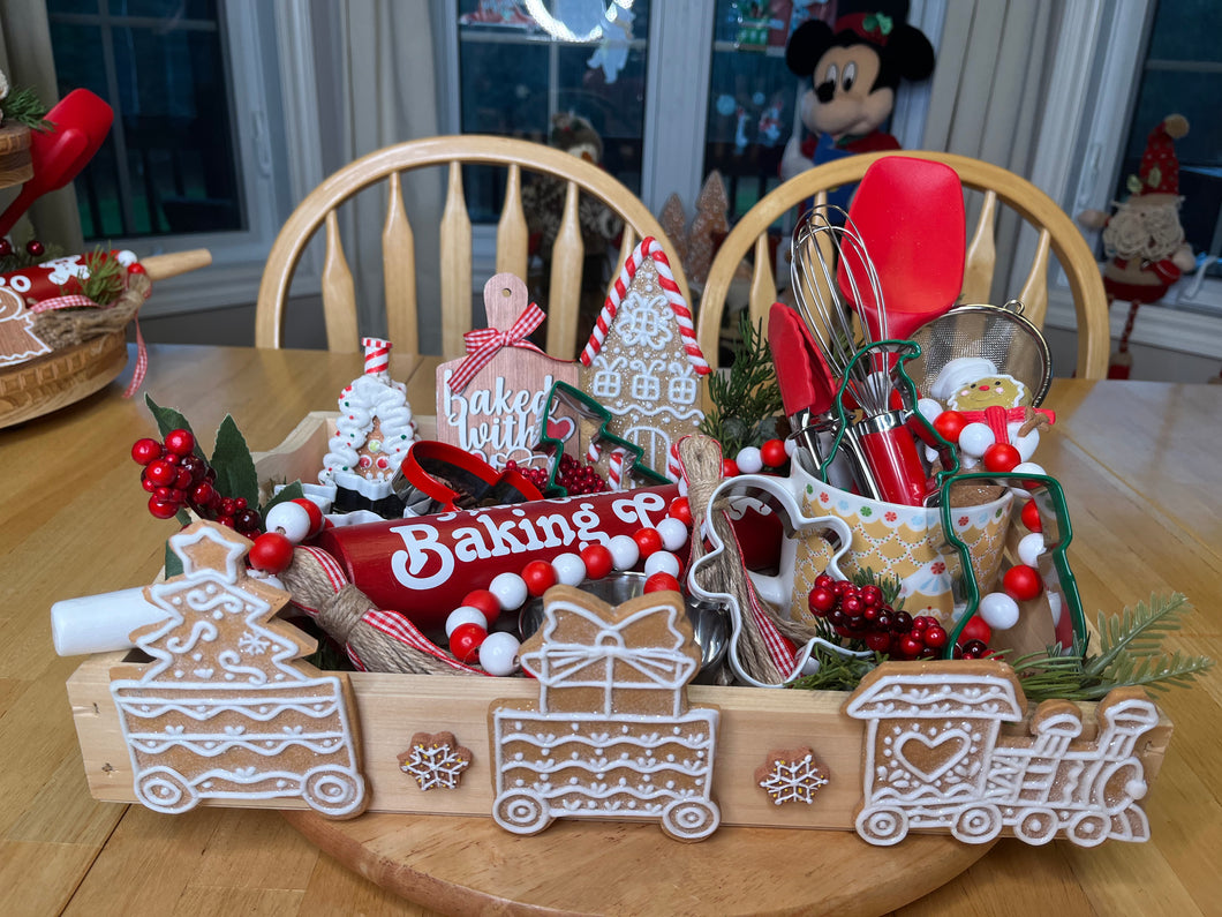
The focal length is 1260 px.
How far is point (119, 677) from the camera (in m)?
0.474
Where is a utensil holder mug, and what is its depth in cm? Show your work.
Location: (892, 548)
Opposite edges: (753, 577), (1002, 548)
Size in pixels = sqrt((1002 - 753)**2 + (577 - 548)**2) = 251 px
Actual size ~ 10.5 cm
Depth = focal length * actual size / size in pixels = 1260 * 10.5 / 251 = 52.7 cm
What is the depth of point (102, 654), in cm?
48.7
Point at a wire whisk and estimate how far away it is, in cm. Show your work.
Location: (834, 299)
Opposite edges: (814, 208), (873, 413)
Size in pixels = sqrt((873 - 814)**2 + (413 - 208)**2) = 213 px
Actual size ~ 9.9 cm
Depth = focal length * actual size / size in pixels = 1260 * 9.9 / 213 = 58.6 cm
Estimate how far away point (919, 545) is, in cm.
52.2
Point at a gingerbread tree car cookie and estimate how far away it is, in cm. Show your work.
Location: (232, 693)
Opposite edges: (171, 539), (330, 816)
Size in pixels = sqrt((330 - 171)**2 + (816 - 539)**2) = 319 px
Actual size ~ 12.1 cm
Depth = focal length * actual size / size in pixels = 1260 * 12.1 / 319 = 47.8 cm
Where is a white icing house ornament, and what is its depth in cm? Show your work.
Location: (647, 358)
Opposite edges: (642, 240), (654, 470)
Size in pixels = sqrt((654 - 642)**2 + (470 - 240)**2) = 230 px
Actual size ~ 12.3 cm
Depth = focal length * actual size / size in pixels = 1260 * 12.3 / 230 = 67.4 cm
